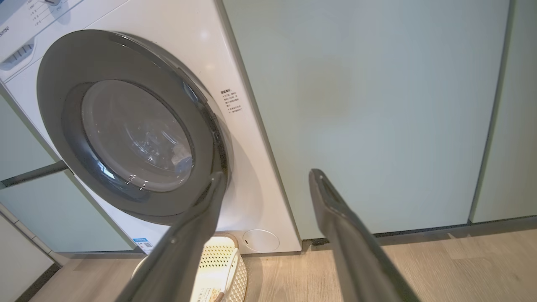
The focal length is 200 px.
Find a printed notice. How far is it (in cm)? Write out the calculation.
Location: (230, 97)
Opposite edges: (227, 89), (235, 112)
Size in pixels = sqrt((235 - 227)^2 + (112 - 89)^2) = 24 px
Real size: about 4.6 cm
Depth = focal length * real size / size in pixels = 200 * 4.6 / 24 = 38.3 cm
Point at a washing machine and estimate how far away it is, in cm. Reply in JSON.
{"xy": [123, 78], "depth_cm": 39.1}
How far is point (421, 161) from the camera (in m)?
0.41
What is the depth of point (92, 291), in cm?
75.2
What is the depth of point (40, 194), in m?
0.66
